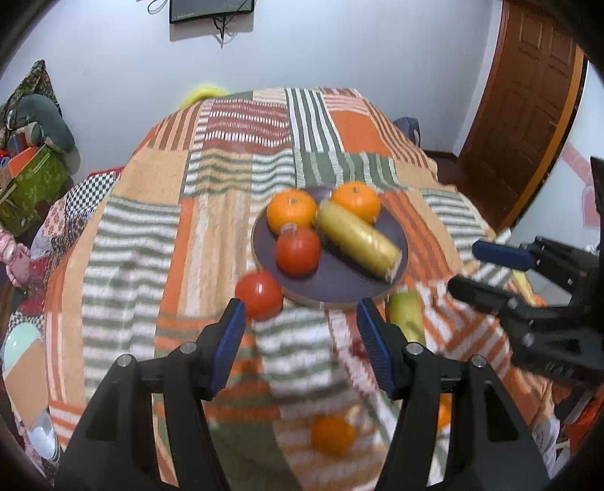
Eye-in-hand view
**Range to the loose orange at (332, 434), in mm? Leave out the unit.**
126

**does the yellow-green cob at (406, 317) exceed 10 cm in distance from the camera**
Yes.

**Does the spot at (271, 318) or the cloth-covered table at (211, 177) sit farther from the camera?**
cloth-covered table at (211, 177)

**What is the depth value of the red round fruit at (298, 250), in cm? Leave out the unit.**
23.0

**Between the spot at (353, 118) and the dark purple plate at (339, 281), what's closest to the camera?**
dark purple plate at (339, 281)

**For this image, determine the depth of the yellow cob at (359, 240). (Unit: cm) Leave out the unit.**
23.7

